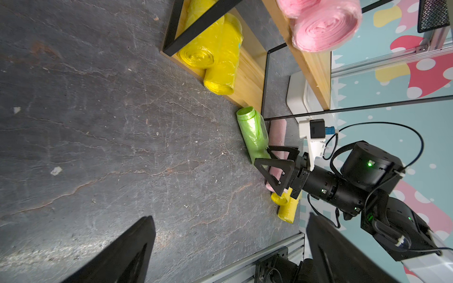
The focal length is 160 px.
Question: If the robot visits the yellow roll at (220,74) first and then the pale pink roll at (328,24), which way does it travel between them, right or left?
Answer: Right.

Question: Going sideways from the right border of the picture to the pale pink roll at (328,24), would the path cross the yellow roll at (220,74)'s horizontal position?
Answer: No.

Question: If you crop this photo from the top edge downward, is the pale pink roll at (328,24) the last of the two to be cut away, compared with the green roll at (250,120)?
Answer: No.

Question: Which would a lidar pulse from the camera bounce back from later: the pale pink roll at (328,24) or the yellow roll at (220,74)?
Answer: The yellow roll.

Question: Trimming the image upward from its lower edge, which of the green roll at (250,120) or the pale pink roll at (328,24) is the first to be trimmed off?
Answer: The green roll.

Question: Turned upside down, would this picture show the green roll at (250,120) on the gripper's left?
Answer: Yes.

